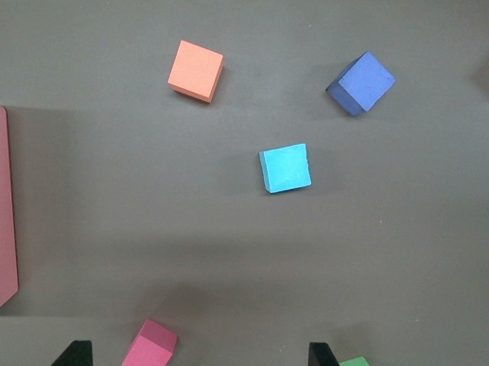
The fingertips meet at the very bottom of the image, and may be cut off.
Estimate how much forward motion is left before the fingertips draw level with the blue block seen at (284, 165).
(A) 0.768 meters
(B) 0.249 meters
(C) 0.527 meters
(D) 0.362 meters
(D)
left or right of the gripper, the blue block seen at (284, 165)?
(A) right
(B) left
(A)
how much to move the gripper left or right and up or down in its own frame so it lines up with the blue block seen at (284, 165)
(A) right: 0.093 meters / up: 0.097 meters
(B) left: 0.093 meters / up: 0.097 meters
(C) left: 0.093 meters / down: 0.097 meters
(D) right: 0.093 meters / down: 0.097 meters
(A)
